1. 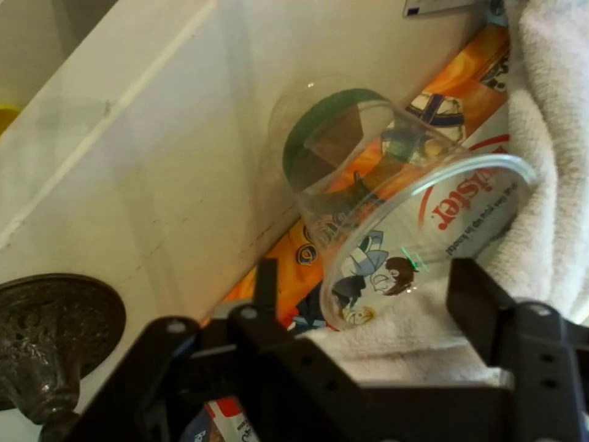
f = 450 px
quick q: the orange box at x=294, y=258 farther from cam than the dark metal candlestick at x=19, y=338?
yes
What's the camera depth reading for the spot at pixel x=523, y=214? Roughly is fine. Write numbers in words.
nineteen centimetres
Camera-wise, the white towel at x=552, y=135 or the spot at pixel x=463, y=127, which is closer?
the white towel at x=552, y=135
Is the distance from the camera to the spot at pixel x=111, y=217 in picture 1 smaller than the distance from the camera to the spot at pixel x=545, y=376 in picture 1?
no
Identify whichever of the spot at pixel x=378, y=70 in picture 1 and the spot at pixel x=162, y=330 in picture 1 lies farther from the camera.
the spot at pixel x=378, y=70 in picture 1
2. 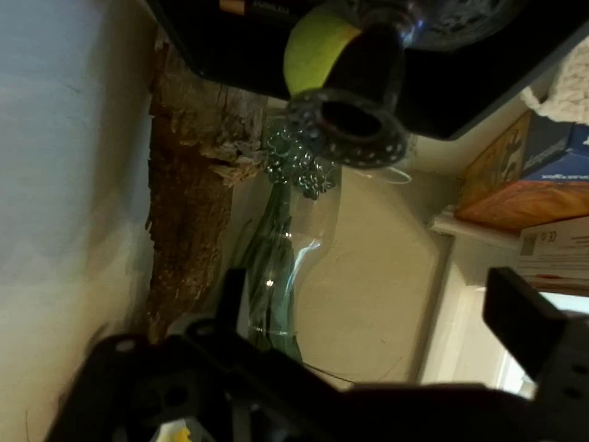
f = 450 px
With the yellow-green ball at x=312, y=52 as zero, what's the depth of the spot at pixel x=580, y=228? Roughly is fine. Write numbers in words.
thirteen centimetres
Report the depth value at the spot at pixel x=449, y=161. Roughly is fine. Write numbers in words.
forty-eight centimetres
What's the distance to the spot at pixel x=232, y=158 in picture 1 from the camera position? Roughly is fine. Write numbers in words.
twenty-three centimetres
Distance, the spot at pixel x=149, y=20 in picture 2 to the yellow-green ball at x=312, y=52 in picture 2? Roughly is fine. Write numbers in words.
seventeen centimetres
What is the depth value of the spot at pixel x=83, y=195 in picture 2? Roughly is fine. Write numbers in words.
thirty-one centimetres
